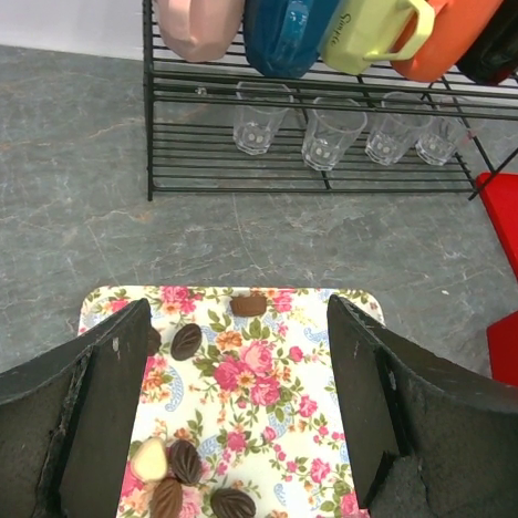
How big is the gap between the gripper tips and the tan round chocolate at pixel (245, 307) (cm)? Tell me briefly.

27.6 cm, roughly.

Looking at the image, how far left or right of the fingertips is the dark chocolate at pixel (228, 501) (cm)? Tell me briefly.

Around 1.0 cm left.

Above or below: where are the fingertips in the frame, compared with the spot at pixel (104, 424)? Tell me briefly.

The fingertips appear above the spot at pixel (104, 424) in the frame.

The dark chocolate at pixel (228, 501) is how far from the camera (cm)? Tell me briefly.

The depth is 33.7 cm.

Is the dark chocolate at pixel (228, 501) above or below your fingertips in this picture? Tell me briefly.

In the picture, the dark chocolate at pixel (228, 501) is below the fingertips.

